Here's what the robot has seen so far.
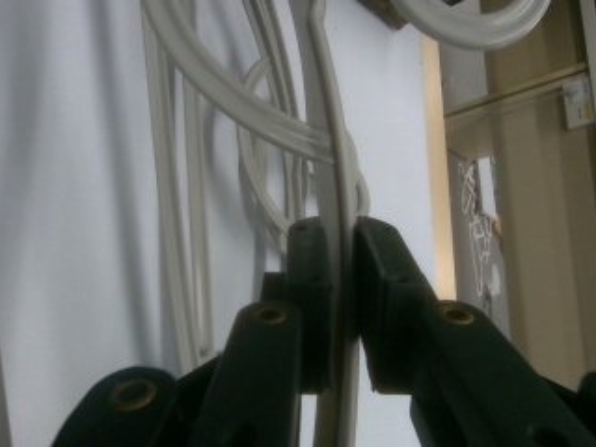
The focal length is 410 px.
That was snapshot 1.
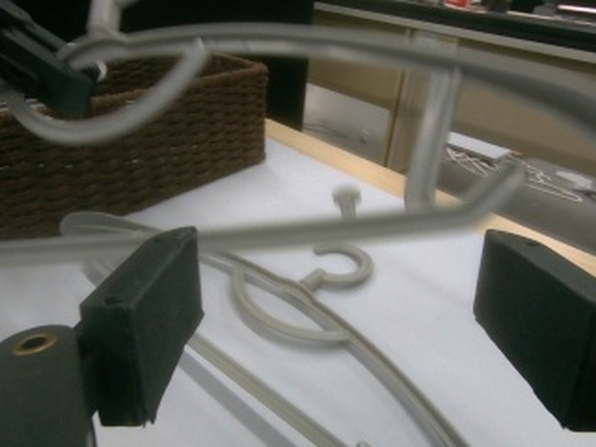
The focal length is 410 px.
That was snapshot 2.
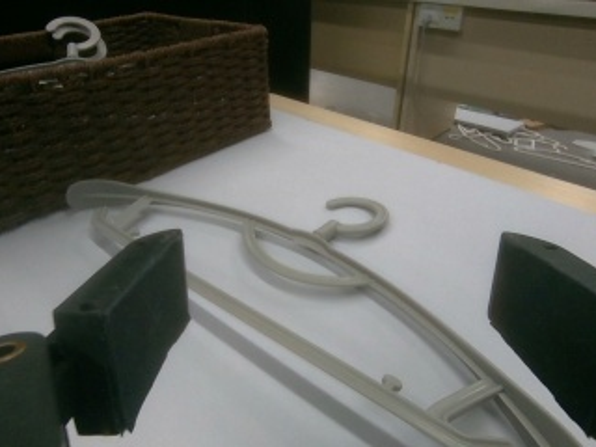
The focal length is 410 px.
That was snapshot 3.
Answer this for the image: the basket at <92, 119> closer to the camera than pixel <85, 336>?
Nope
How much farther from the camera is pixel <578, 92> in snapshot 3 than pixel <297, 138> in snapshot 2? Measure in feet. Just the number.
2.3
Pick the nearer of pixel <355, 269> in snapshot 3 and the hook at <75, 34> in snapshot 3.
pixel <355, 269> in snapshot 3
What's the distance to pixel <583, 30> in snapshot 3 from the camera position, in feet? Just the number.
4.2
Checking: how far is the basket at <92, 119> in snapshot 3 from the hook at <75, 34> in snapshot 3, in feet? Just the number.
0.9
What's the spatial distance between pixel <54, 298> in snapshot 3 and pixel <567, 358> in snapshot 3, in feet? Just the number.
1.0
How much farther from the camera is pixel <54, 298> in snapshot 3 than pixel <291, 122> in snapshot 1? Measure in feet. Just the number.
0.6
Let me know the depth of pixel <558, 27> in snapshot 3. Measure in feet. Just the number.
4.3
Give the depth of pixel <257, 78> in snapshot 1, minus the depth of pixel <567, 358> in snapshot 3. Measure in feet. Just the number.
0.7
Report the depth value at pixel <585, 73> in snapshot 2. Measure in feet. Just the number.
4.3
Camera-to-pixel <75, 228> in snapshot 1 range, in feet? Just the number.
0.6
